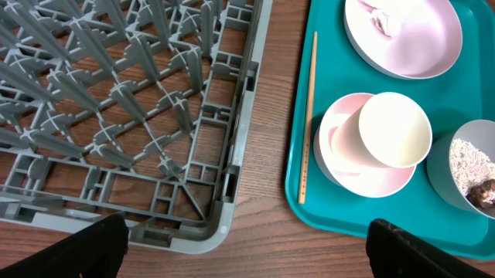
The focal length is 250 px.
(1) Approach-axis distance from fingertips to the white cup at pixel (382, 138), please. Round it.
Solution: About 14 cm along the axis.
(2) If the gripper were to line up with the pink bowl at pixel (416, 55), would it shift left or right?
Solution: Confirmed: right.
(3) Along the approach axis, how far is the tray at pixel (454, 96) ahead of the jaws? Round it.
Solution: That'd be 29 cm.
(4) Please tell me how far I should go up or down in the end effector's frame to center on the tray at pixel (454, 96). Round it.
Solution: For the arm to point straight at the tray at pixel (454, 96), its up/down shift in the gripper frame is 3 cm down.
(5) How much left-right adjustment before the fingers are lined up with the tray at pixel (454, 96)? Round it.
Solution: Just about 31 cm to the right.
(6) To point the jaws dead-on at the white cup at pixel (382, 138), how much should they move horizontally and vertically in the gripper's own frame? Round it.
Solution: Move 13 cm to the right and 3 cm down.
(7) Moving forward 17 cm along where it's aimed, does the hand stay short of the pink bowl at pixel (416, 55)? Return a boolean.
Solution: True
